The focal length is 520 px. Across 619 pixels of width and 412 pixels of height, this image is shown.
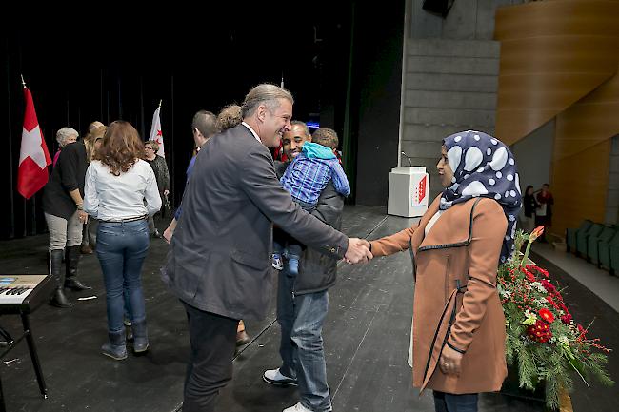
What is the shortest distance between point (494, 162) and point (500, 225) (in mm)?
191

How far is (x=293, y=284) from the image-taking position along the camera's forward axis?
2.13 meters

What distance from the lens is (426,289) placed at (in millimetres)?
1627

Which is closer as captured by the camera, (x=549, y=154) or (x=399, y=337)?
(x=399, y=337)

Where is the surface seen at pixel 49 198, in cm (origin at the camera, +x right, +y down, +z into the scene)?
(-190, -6, 383)

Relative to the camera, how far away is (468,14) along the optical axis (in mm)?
12266

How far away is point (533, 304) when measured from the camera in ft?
8.12

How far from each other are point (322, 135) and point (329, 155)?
222 mm

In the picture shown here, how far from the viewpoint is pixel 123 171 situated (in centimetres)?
269

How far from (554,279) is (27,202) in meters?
7.64

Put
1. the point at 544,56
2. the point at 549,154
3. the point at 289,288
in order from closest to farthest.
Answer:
the point at 289,288 → the point at 544,56 → the point at 549,154

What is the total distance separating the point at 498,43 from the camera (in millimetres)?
11953

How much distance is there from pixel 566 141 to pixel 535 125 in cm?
214

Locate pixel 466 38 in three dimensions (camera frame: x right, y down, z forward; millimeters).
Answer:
(3683, -3940, 12312)

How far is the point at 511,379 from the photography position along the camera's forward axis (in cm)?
254

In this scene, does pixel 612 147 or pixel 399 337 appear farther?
pixel 612 147

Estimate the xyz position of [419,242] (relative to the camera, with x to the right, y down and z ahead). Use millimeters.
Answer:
(362, 119, 1725)

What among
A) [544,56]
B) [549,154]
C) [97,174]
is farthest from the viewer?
[549,154]

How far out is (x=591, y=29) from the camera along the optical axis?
37.7 feet

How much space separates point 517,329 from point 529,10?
36.3 feet

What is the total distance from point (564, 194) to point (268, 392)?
1323cm

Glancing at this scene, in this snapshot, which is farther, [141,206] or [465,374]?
[141,206]

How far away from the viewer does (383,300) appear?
420cm
